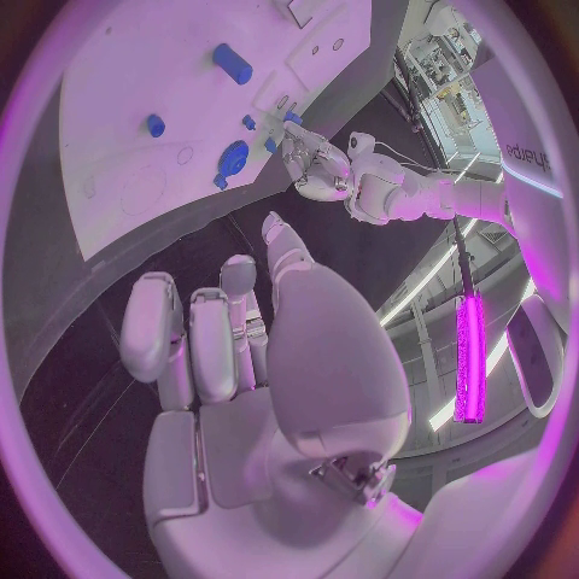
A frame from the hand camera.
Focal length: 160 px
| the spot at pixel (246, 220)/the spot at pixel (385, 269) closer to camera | The spot at pixel (246, 220). |
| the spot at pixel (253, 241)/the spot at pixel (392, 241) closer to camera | The spot at pixel (253, 241). |
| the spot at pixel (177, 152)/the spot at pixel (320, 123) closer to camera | The spot at pixel (177, 152). |
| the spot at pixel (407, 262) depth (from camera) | 1123 mm. |
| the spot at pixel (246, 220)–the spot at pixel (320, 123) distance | 530 mm. |
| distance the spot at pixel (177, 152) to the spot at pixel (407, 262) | 1514 mm. |
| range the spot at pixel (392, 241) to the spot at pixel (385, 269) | 182 mm. |
